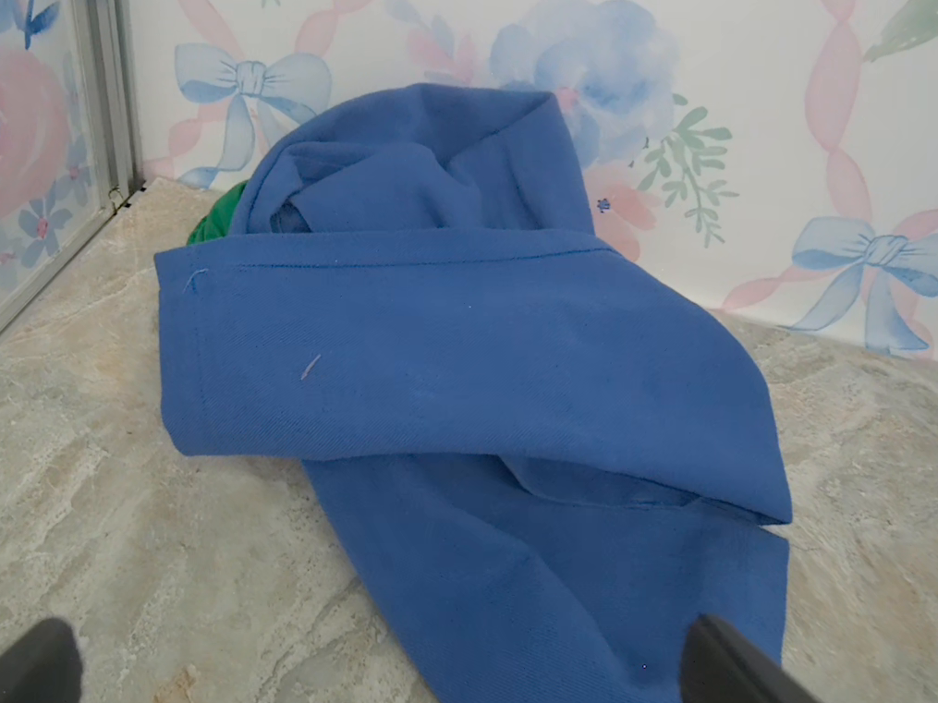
<question>How far apart sideways are the gripper tips and the royal-blue cloth at 409,331, and in what direction, in inches? Format: JSON Use signs: + is right.</question>
<answer>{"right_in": 0.8}</answer>
<question>Could you estimate how far the royal-blue cloth at 409,331 is from the camera, in inches? Format: JSON</question>
<answer>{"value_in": 13.8}</answer>
